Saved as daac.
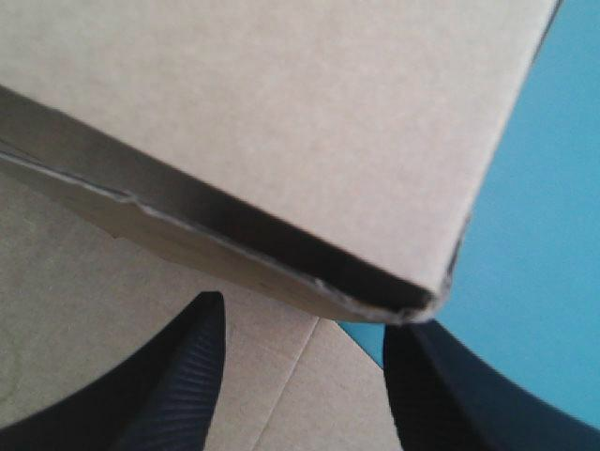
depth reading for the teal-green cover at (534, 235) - 0.28 m
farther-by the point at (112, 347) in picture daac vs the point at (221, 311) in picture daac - 0.14 m
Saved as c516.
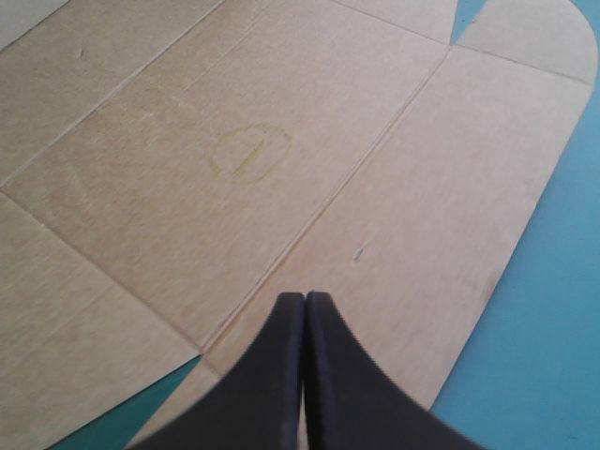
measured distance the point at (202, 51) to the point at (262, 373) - 0.33 m
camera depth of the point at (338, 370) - 0.08 m
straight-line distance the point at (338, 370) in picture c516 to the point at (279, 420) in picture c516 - 0.02 m
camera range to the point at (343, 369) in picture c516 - 0.08 m
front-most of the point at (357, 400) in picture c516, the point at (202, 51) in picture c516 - the point at (357, 400) in picture c516
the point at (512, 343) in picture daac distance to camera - 0.27 m
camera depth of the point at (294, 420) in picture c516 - 0.07 m
